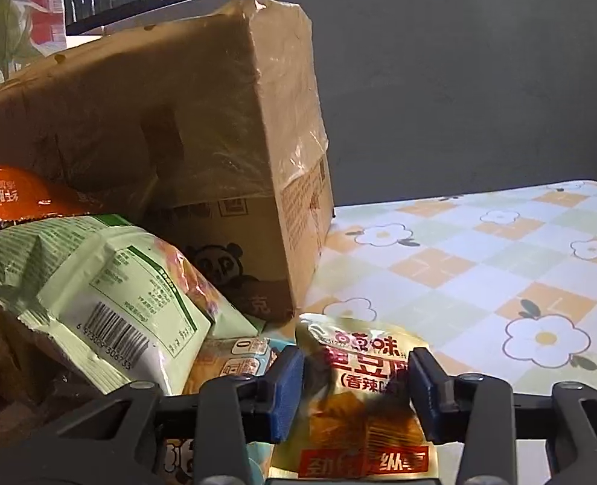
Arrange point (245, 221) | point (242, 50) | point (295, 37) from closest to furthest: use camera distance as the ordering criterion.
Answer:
1. point (242, 50)
2. point (245, 221)
3. point (295, 37)

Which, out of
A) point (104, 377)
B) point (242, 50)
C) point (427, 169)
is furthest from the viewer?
point (427, 169)

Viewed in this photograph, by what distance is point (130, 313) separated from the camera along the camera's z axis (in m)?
0.196

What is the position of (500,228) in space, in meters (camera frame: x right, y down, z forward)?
(0.195, -0.014, 0.410)

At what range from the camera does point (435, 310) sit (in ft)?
0.994

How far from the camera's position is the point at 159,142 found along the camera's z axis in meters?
0.288

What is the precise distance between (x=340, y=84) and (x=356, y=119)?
13.1cm

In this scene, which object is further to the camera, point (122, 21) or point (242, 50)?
point (122, 21)

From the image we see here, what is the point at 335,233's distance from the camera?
0.471 m

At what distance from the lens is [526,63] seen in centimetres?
134.9

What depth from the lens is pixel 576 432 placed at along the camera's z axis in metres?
0.063

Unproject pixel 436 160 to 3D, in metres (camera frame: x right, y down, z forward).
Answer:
(0.481, -0.294, 1.529)

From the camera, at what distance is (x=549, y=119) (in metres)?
1.415

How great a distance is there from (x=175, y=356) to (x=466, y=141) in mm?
1498

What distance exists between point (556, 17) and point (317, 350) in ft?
5.462

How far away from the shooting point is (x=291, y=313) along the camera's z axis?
1.062 feet

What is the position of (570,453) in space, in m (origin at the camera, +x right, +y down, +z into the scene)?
(0.045, 0.036, 0.061)

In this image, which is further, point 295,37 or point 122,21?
point 122,21

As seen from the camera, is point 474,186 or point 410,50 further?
point 474,186

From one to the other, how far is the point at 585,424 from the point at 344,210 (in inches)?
18.76

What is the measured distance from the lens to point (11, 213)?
0.225 metres

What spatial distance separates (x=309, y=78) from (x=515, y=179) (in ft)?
4.518

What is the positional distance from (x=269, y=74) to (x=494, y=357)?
225mm
